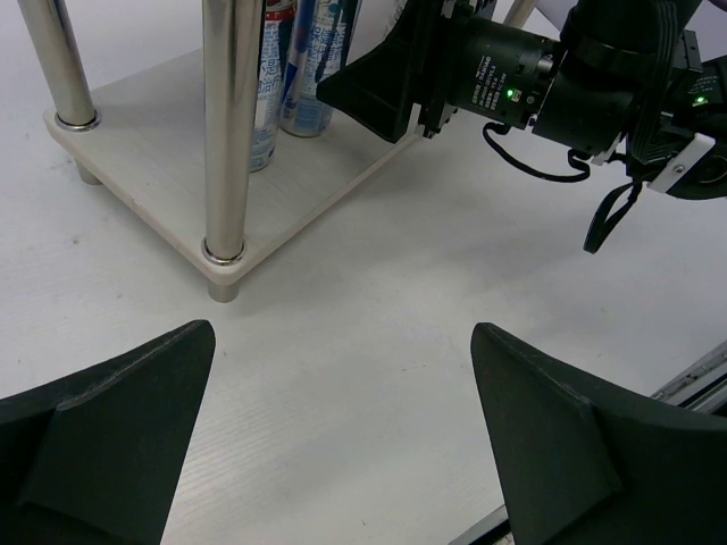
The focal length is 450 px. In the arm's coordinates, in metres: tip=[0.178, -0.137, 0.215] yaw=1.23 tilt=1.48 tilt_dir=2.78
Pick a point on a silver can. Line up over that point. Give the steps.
Silver can: at (274, 19)
Where the gripper would land: (274, 457)
Error right in the picture ≈ -0.045 m
Error up in the picture ≈ 0.195 m
Picture right, in the arm's axes = (cos(yaw), sin(yaw)) = (cos(1.23), sin(1.23)) = (0.334, 0.942)
Picture up, in the arm's axes = (-sin(yaw), cos(yaw)) = (-0.942, 0.334)
Move = error right * picture right + error up * picture up = -0.045 * (0.334, 0.942) + 0.195 * (-0.942, 0.334) = (-0.199, 0.023) m
Target = tip + move = (0.178, -0.137) + (-0.199, 0.023) = (-0.021, -0.114) m
Length of the move = sqrt((-0.199)^2 + 0.023^2) = 0.200 m
Lined up to begin with (within 0.02 m)? 0.200 >= 0.02, so no
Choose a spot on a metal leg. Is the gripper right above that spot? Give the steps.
Metal leg: at (66, 85)
Where the gripper would land: (274, 457)
Error right in the picture ≈ -0.167 m
Error up in the picture ≈ 0.188 m
Picture right, in the arm's axes = (cos(yaw), sin(yaw)) = (cos(1.23), sin(1.23)) = (0.334, 0.942)
Picture up, in the arm's axes = (-sin(yaw), cos(yaw)) = (-0.942, 0.334)
Move = error right * picture right + error up * picture up = -0.167 * (0.334, 0.942) + 0.188 * (-0.942, 0.334) = (-0.233, -0.095) m
Target = tip + move = (0.178, -0.137) + (-0.233, -0.095) = (-0.055, -0.232) m
Length of the move = sqrt((-0.233)^2 + (-0.095)^2) = 0.252 m
Lined up (within 0.02 m)? 0.252 >= 0.02, so no
